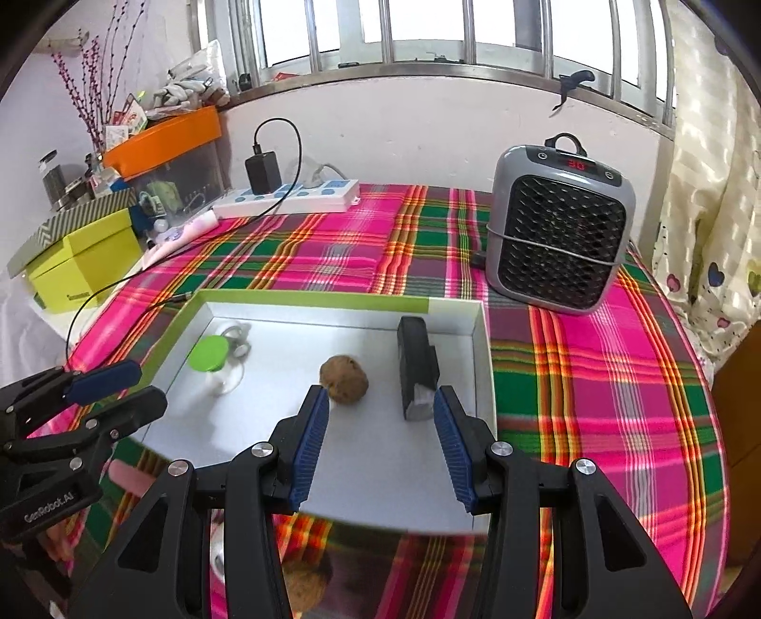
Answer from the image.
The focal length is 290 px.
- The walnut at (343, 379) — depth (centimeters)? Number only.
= 16.7
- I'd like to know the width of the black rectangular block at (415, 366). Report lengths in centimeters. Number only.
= 2.4
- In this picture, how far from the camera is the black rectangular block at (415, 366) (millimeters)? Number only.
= 166
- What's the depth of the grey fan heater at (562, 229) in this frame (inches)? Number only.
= 6.8
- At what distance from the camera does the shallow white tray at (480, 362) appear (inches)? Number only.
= 7.0
